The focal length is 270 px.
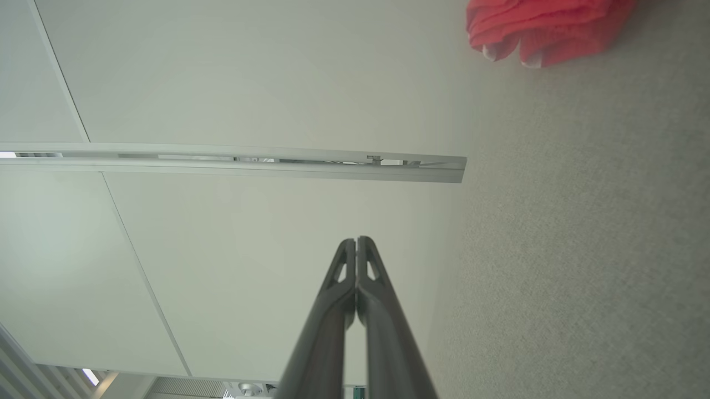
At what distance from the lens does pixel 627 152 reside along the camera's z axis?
133 millimetres

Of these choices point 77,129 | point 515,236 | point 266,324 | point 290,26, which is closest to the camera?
point 515,236

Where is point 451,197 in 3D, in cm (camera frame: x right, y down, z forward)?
(26.1, -6.9, 73.5)

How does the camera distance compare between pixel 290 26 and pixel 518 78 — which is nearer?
pixel 518 78

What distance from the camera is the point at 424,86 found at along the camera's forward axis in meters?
0.624

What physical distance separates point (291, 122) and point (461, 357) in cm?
61.0

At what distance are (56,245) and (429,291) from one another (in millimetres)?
1249

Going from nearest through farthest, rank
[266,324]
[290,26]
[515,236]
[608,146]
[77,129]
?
[608,146]
[515,236]
[290,26]
[77,129]
[266,324]

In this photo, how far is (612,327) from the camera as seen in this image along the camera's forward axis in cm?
13.8

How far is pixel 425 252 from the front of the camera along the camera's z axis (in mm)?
814

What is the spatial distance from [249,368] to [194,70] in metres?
1.056

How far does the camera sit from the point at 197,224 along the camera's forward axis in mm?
810

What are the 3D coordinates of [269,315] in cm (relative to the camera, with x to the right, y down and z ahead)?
(-29.9, 32.4, 95.3)

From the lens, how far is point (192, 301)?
951 millimetres

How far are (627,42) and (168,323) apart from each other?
1.304 meters

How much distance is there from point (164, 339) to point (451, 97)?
1300mm

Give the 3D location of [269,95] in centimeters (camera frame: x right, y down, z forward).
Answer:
(-20.2, -30.2, 64.1)

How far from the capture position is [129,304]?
97.9 centimetres

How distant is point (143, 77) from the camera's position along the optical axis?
0.619 meters

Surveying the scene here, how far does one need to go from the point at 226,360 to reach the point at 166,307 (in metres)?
0.315

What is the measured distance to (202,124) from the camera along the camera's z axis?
0.671m

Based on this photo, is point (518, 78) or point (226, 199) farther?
point (226, 199)
